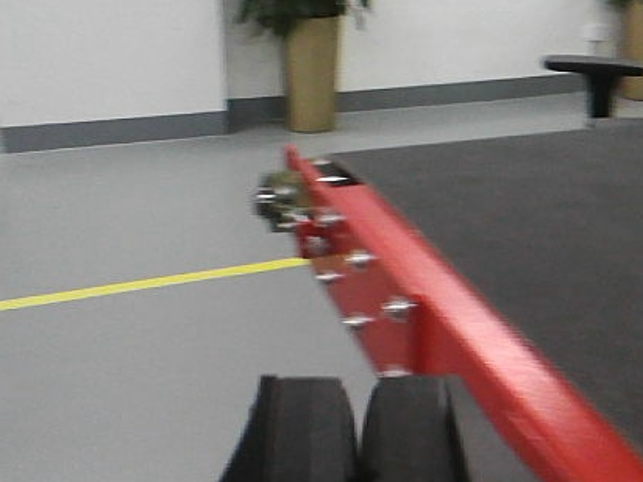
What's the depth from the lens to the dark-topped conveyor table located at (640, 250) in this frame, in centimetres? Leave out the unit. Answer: 60.2
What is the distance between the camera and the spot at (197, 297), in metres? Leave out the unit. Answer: 2.138
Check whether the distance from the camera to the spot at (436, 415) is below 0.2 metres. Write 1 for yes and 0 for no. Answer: 1
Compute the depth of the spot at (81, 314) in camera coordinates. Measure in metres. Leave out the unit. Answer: 2.064
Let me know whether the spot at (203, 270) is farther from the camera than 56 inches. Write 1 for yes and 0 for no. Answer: 1
